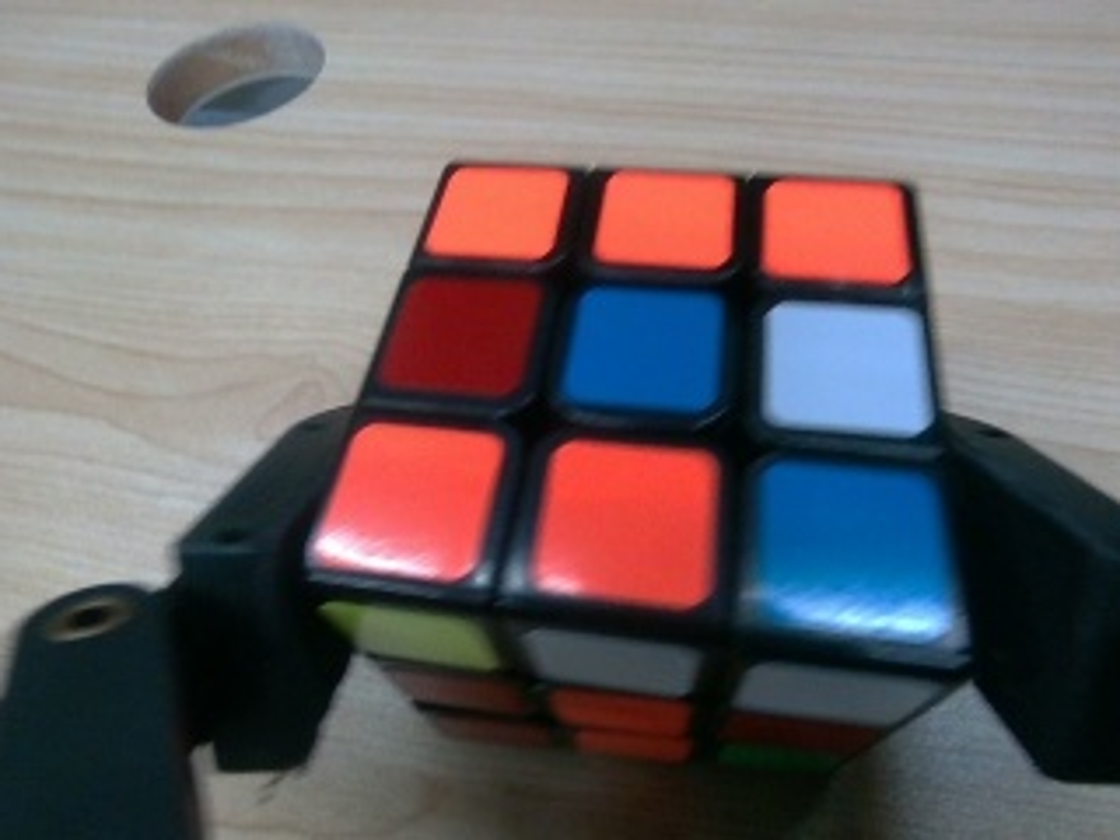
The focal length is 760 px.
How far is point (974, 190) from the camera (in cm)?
16.3
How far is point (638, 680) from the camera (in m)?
0.066
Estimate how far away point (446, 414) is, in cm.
6.7
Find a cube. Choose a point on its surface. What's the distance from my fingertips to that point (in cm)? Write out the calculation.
Where the fingertips would meet: at (622, 463), depth ≈ 11.2 cm
Cube: at (652, 460), depth ≈ 6.3 cm
Ahead = object depth - fingertip depth = 6.3 - 11.2 = -4.9 cm
Right of the fingertips ≈ -0.1 cm
Down from the fingertips ≈ -0.3 cm
Distance = sqrt(ahead^2 + right^2 + down^2) = sqrt((-4.9)^2 + (-0.1)^2 + (-0.3)^2) = 4.9 cm
